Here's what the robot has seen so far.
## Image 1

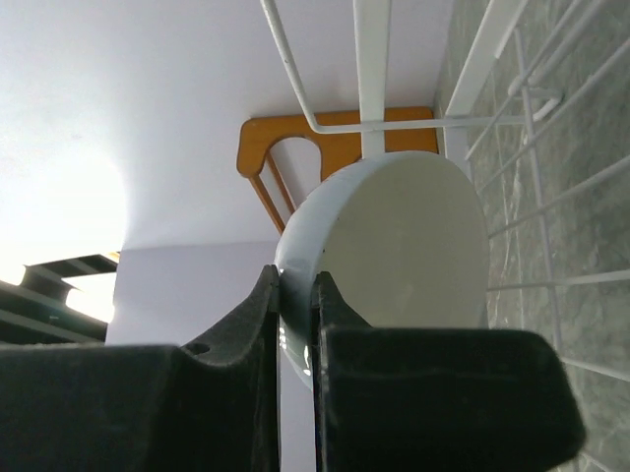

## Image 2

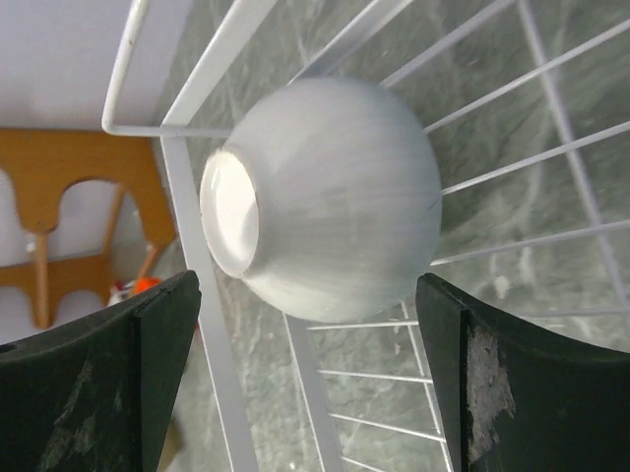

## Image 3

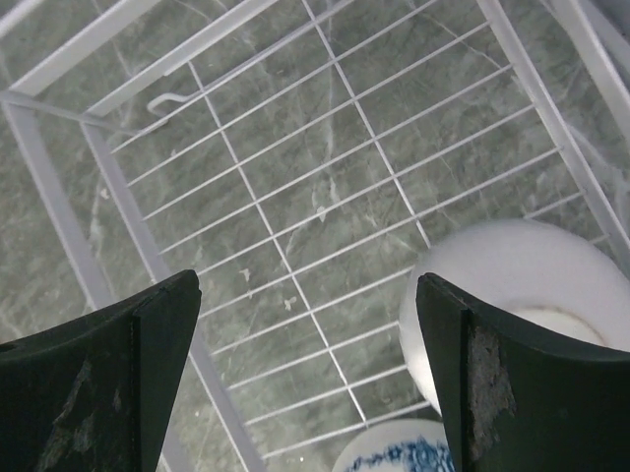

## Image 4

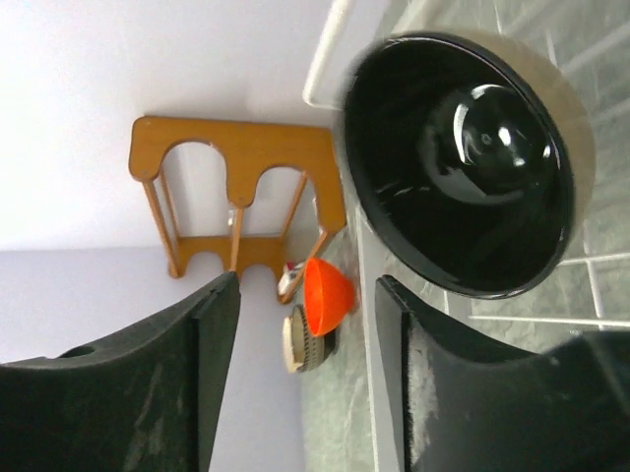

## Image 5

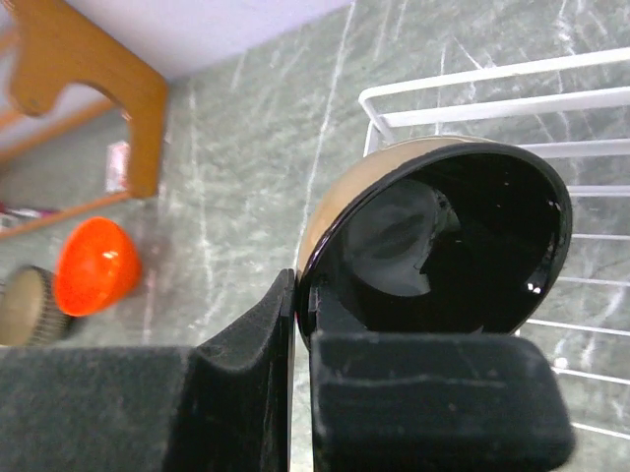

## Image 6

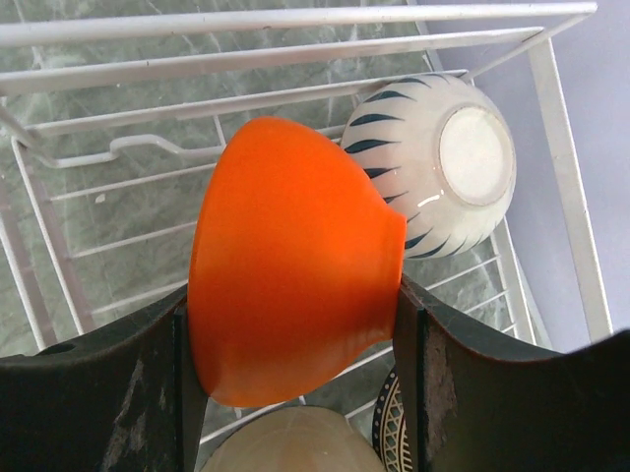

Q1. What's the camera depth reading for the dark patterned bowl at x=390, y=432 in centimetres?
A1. Approximately 21.9 cm

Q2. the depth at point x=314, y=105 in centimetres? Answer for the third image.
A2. Approximately 28.1 cm

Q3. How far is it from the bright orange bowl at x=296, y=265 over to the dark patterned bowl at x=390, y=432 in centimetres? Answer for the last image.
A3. Approximately 15.8 cm

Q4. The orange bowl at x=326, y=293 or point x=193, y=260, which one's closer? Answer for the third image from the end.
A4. The orange bowl at x=326, y=293

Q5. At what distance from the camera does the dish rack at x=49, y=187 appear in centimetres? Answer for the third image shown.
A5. Approximately 21.4 cm

